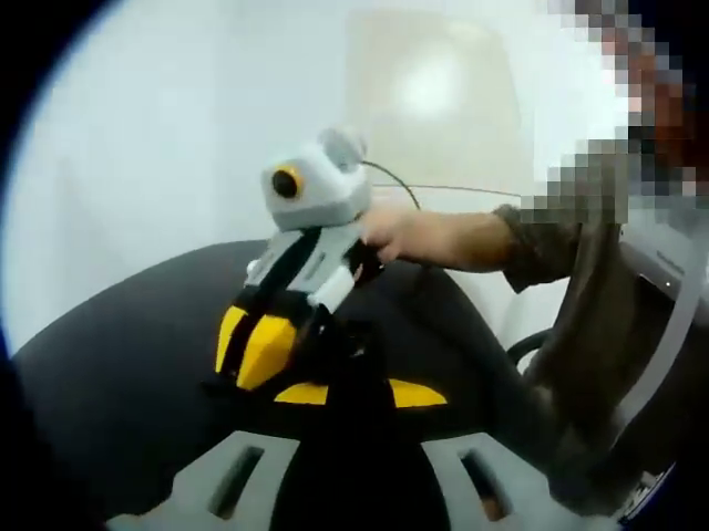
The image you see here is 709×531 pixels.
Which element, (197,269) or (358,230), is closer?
(358,230)

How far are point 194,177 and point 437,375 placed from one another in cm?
82.5

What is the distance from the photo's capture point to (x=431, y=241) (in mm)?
244

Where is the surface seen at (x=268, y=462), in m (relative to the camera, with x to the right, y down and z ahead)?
(-0.027, 0.054, 0.046)

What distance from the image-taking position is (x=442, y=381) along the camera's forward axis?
124 mm

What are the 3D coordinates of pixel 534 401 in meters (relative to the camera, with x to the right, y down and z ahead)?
(0.099, 0.073, 0.093)

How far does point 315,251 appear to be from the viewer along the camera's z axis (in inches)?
6.25

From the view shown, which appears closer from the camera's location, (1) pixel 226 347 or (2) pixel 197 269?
(1) pixel 226 347

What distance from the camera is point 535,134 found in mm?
514

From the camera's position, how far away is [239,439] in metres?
0.05

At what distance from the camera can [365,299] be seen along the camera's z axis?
0.24m

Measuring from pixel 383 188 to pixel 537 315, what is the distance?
74.9 cm

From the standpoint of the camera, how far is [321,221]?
6.62 inches

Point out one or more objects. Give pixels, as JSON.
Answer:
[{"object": "olive sleeve", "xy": [543, 239]}]

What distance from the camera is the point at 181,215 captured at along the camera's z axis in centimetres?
54.0

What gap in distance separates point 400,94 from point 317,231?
627mm

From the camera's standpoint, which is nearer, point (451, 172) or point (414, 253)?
point (414, 253)

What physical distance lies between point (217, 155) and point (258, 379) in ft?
2.69
